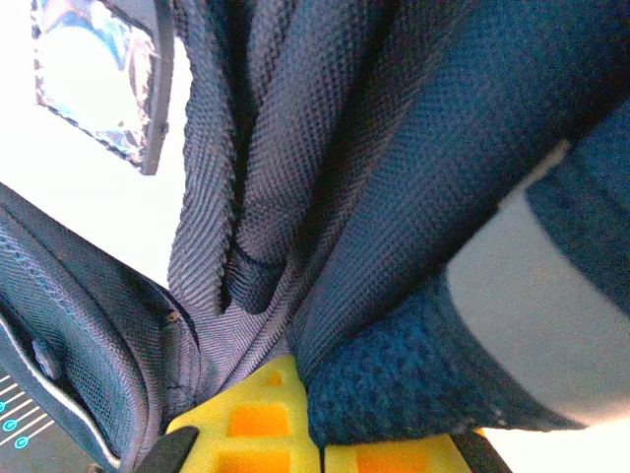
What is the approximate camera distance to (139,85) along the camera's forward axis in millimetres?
80

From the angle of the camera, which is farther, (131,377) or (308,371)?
(131,377)

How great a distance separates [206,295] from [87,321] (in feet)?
0.15

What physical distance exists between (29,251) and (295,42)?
0.10m

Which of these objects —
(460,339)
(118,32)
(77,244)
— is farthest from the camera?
(77,244)

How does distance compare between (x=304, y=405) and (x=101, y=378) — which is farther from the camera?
(x=101, y=378)

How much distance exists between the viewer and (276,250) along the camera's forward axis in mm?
87

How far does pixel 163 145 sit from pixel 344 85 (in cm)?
4.4

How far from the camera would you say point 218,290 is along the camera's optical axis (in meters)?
0.09

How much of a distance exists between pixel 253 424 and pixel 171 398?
79 mm

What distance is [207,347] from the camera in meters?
0.12

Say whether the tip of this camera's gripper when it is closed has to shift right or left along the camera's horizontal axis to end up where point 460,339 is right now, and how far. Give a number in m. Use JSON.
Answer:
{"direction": "right", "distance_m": 0.019}

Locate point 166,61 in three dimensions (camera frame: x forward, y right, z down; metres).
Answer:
(0.076, -0.030, -0.036)

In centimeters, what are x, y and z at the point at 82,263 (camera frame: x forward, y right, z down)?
(11.4, -7.0, 0.7)

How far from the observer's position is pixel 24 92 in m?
0.09

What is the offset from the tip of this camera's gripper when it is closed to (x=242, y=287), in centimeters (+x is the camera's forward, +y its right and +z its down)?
(0.1, -1.9, -2.3)

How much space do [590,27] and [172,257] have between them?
0.289 feet

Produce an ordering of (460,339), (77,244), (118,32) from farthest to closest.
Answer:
(77,244), (118,32), (460,339)

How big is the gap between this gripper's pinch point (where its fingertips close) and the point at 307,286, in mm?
24

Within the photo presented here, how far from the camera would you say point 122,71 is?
0.08 meters

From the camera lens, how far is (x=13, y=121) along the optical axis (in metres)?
0.09

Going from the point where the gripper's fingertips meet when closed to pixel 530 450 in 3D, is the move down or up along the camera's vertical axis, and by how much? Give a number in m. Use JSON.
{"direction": "down", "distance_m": 0.028}

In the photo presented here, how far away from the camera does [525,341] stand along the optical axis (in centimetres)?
4.8

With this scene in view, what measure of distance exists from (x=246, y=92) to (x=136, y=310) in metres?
0.08

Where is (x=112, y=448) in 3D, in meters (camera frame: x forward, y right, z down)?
(0.137, -0.073, 0.075)

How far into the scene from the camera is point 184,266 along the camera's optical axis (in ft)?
0.30
